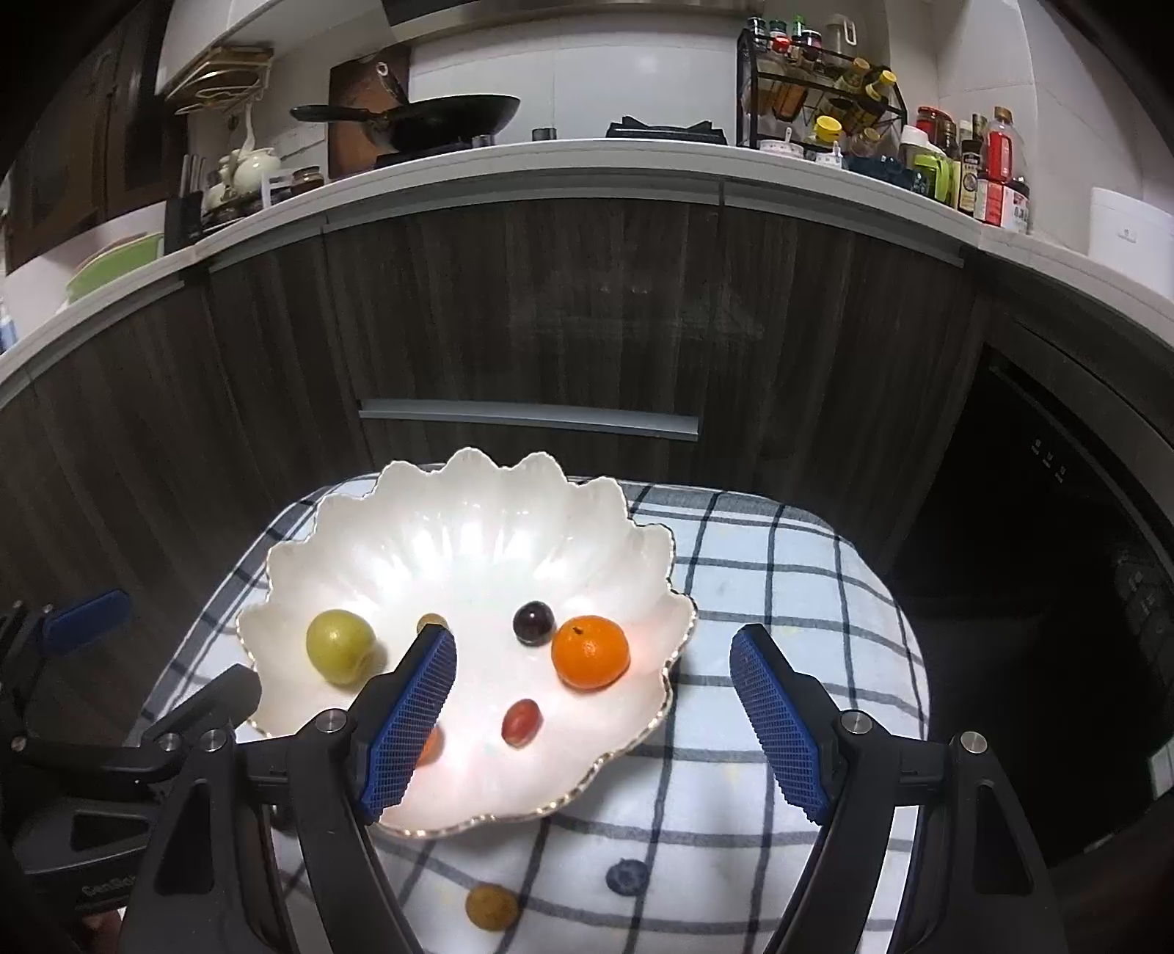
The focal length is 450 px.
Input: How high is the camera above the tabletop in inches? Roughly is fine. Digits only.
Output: 10
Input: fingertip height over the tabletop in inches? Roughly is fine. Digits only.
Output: 6
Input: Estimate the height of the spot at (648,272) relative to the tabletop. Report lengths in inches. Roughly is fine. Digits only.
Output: 6
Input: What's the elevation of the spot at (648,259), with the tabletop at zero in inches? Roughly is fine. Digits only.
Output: 7
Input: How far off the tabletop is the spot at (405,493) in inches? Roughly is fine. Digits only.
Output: 2
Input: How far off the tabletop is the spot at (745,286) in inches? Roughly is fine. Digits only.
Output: 6
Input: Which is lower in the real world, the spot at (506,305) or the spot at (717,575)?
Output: spot at (717,575)
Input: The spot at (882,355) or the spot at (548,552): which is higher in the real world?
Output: spot at (882,355)
